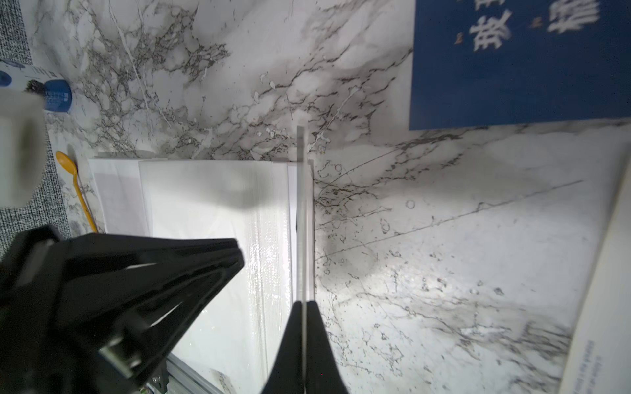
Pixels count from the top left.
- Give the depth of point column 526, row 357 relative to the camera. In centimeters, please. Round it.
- Approximately 13 cm.
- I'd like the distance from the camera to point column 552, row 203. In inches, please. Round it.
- Close to 4 in.
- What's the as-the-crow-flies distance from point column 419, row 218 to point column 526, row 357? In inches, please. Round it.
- About 4 in apart.
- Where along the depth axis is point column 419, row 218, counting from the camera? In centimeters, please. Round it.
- Close to 14 cm.
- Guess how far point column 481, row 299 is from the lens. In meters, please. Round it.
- Roughly 0.13 m.
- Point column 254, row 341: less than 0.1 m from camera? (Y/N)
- N
